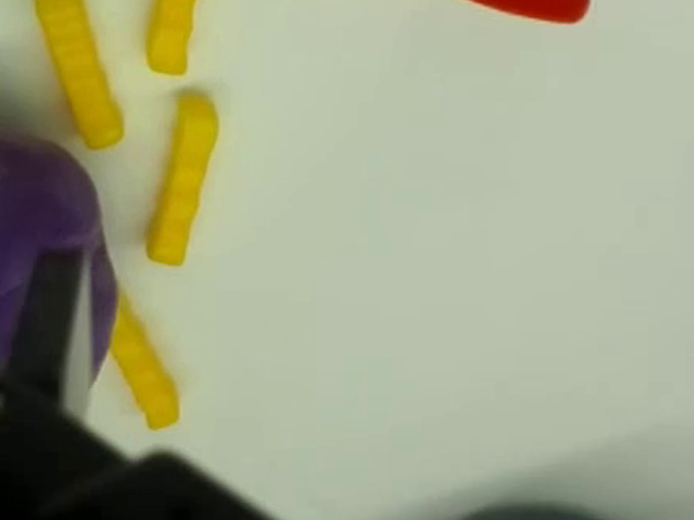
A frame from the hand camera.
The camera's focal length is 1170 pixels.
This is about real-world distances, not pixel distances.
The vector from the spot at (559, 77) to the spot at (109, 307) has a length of 6 inches.
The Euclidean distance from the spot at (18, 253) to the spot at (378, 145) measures 5 inches.
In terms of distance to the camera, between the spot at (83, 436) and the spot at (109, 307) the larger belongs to the spot at (109, 307).
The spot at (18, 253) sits 12 inches from the camera.
